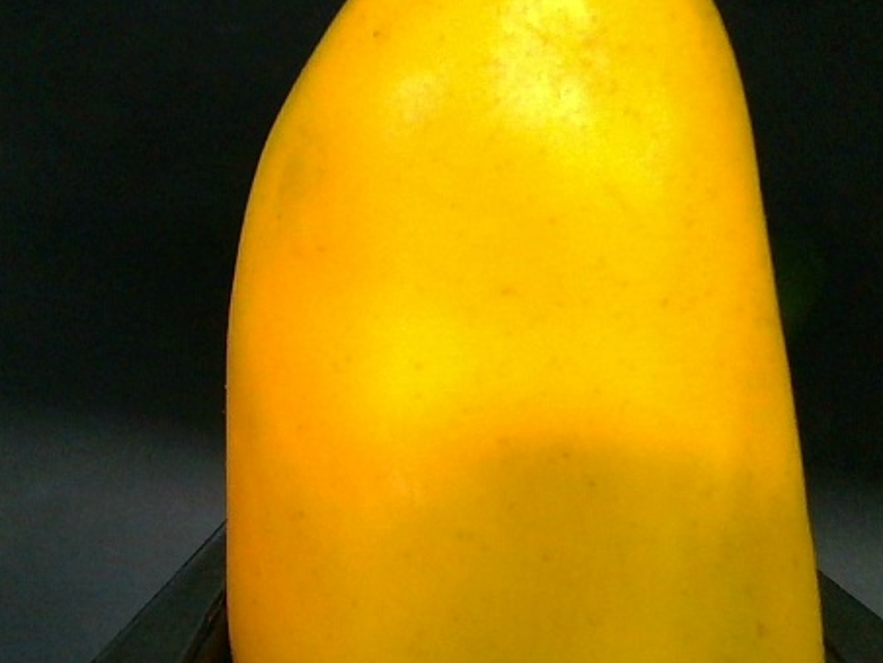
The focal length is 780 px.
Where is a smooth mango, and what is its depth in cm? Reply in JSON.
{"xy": [522, 570], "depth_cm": 6.1}
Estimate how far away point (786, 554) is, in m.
0.066
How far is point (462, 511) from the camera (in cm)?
6.1
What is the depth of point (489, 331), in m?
0.062
